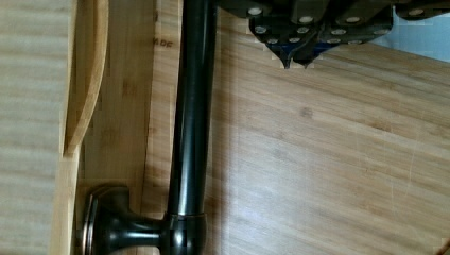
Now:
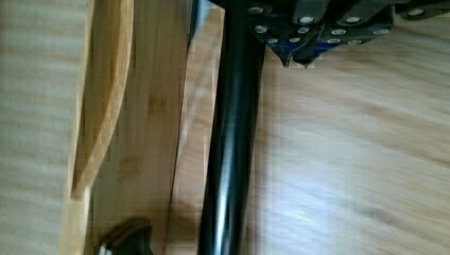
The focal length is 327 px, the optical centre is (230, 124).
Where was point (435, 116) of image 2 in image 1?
[244, 93]
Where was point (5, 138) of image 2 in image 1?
out of view
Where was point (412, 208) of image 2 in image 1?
[230, 163]
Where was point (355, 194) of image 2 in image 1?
hidden
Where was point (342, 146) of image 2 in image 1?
hidden
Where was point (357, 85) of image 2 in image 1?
hidden
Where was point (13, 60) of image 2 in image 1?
out of view
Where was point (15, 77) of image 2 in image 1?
out of view
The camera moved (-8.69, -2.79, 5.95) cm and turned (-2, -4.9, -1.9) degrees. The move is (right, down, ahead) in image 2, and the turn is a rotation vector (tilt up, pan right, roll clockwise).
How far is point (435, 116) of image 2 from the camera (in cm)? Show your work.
In image 1: (244, 93)
Lens distortion: small
With the camera's turn undone = (244, 93) rotated by (2, 4.9, 1.9) degrees = (274, 82)
Disparity in x = 274 − 435 = -161 px
Pixels from centre = 274 − 230 = 44 px
Depth = (focal length × move right − pixels from centre × move ahead) ÷ disparity = (327 × (-8.69) − 44 × 5.95) ÷ (-161) = (-2841.63 − 261.8) ÷ (-161) = -3103.43 ÷ (-161) = 19.3 cm
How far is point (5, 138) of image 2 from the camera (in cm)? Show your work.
In image 1: out of view, so can't triangulate
Depth ≈ 24.3 cm
